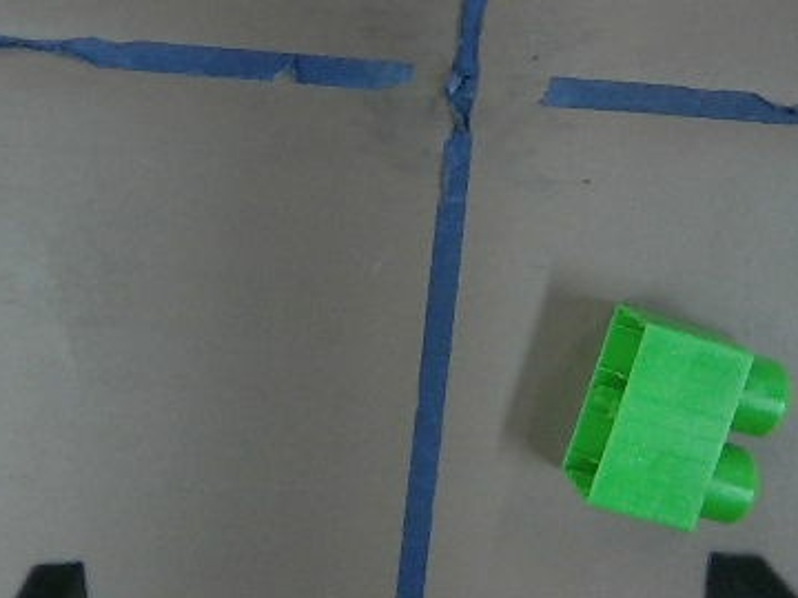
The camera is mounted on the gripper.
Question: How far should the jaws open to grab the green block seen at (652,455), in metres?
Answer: Approx. 0.054 m.

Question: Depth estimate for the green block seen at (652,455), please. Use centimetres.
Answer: Approx. 33.2 cm.

